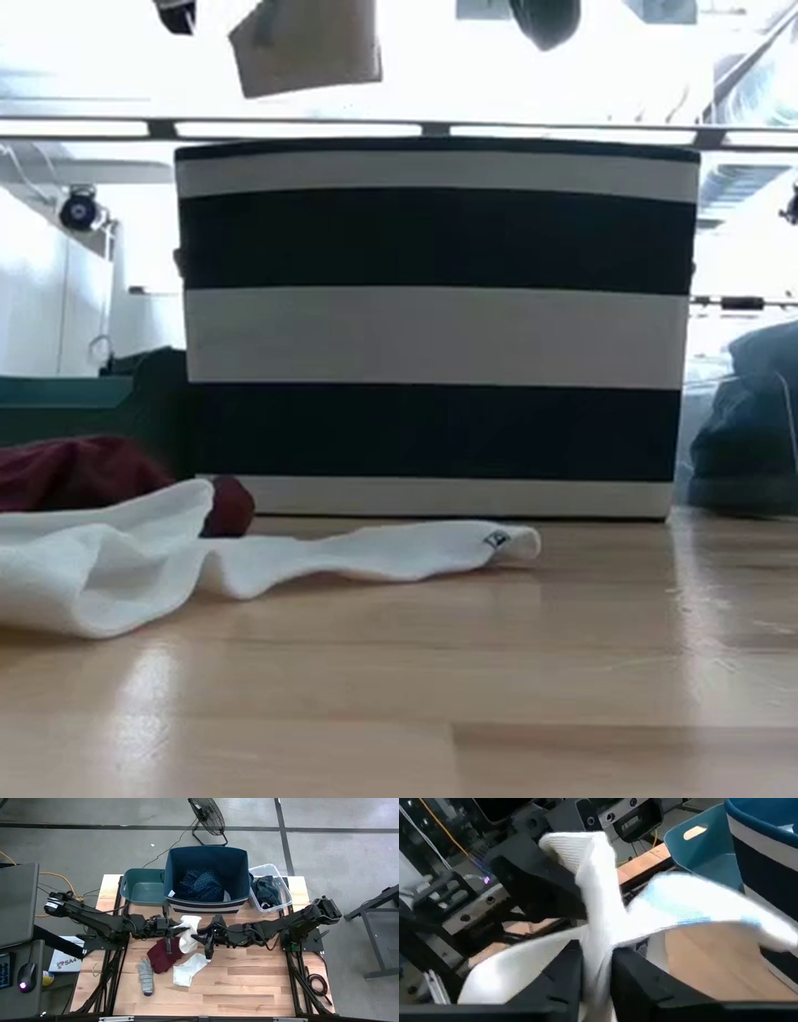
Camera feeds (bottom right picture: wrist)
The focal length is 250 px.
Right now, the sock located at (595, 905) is 1 in from the gripper tips.
